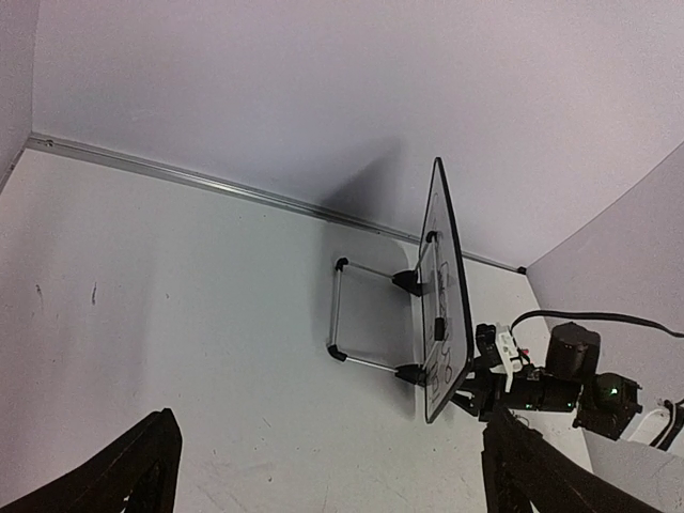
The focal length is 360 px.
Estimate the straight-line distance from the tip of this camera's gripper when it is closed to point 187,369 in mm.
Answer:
299

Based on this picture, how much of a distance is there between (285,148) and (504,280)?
610 millimetres

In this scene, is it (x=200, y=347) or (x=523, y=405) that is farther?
(x=523, y=405)

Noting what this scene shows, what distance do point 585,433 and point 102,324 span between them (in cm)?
97.4

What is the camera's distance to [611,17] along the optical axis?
353 millimetres

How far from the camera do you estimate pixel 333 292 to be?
1.671 feet

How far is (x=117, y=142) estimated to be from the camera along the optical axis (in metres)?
0.446

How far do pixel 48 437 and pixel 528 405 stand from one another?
53.9 centimetres

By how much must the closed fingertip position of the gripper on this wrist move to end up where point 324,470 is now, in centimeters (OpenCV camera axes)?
(-1.0, 19.0, 25.5)

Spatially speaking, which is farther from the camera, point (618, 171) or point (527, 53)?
point (618, 171)

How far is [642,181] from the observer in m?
0.671

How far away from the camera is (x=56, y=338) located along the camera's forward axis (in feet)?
0.918

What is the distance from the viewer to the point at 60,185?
0.365 m

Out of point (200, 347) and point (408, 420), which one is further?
point (408, 420)

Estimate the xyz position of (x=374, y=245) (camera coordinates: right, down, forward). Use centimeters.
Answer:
(7.1, -0.8, 62.1)

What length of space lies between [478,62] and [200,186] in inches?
17.06

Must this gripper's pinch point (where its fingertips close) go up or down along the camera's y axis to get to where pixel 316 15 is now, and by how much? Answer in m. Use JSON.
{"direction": "up", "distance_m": 0.320}

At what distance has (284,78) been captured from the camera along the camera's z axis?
422mm

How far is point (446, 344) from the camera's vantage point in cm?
36.1

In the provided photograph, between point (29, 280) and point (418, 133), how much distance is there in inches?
21.48

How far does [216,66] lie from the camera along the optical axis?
39.2cm

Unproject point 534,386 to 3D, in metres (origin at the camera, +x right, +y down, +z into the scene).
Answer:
(0.259, 0.175, 0.396)

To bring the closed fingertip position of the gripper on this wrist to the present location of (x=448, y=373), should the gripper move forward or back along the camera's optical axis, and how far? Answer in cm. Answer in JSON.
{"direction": "forward", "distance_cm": 24.7}

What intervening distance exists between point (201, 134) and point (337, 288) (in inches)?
11.47

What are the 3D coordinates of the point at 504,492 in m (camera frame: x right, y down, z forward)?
(0.047, 0.067, 0.077)

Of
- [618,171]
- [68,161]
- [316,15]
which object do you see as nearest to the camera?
[316,15]

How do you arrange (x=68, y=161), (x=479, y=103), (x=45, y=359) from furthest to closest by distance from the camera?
(x=479, y=103) → (x=68, y=161) → (x=45, y=359)
